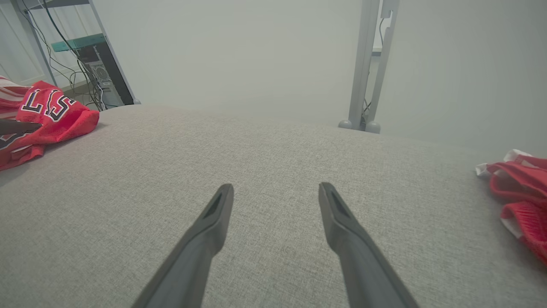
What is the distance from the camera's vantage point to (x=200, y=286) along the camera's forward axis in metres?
0.068

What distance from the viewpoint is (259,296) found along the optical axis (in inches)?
5.41

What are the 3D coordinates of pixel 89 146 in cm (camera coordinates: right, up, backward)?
(-32.6, 1.0, -36.5)

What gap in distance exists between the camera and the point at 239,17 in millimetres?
581

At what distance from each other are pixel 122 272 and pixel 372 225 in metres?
0.206

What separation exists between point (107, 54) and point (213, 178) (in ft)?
4.416

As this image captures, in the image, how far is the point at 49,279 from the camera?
165mm

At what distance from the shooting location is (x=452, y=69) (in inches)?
18.06

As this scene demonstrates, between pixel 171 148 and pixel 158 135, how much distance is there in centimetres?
7.0

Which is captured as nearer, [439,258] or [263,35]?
[439,258]

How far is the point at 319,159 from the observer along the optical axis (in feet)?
0.850

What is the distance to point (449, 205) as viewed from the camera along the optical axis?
0.184 meters

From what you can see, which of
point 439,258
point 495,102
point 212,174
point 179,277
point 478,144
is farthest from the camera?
point 478,144

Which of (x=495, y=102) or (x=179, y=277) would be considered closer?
(x=179, y=277)

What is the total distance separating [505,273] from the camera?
13.2 centimetres

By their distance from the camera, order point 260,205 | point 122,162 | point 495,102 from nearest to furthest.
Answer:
point 260,205 → point 122,162 → point 495,102

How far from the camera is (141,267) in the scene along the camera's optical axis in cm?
16.5

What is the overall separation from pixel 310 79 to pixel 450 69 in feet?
1.055

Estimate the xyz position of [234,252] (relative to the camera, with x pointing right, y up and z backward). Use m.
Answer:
(-0.030, -0.078, -0.164)

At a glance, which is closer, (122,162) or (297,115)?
(122,162)

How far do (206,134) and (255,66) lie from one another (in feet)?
1.243

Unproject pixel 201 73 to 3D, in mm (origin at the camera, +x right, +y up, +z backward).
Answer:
(-248, 274, -730)

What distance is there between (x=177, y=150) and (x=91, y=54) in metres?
1.289
